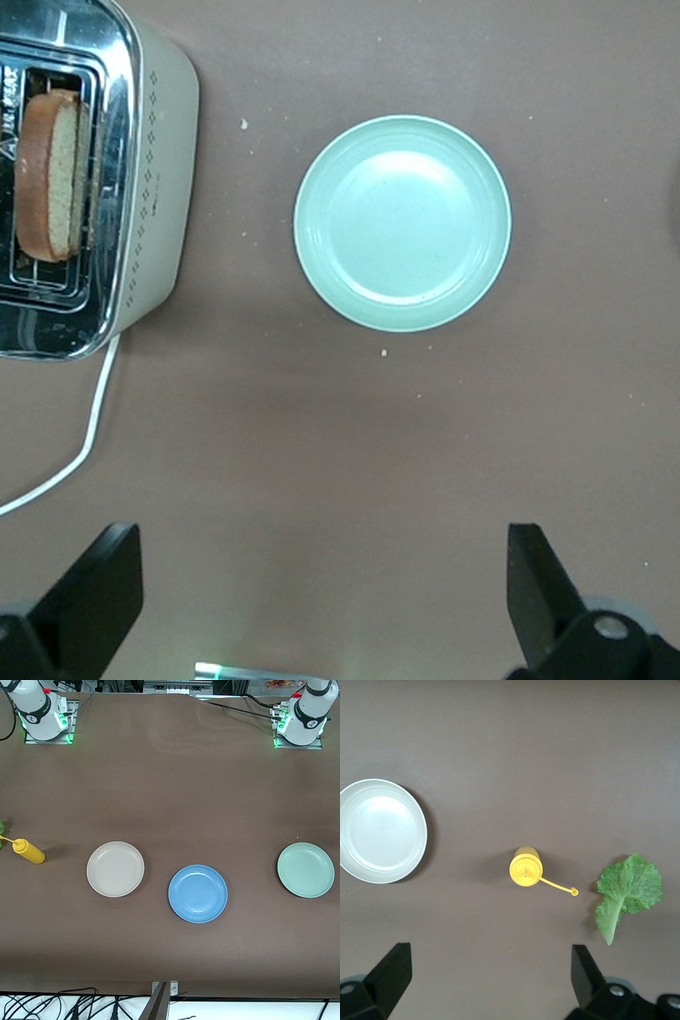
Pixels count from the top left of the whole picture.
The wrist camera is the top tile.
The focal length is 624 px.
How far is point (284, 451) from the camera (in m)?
0.637
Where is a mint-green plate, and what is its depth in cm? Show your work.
Pixel: (402, 223)
Edge pixels: (326, 302), (480, 146)
Size in pixels = √((480 - 326)² + (302 - 146)²) = 219 px
Real size ≈ 20.1 cm
Distance = focal length · real size / size in pixels = 624 · 20.1 / 219 = 57.3 cm
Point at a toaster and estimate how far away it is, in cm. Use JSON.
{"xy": [155, 103], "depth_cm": 43.0}
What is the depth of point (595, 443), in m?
0.648
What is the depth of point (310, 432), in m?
0.634
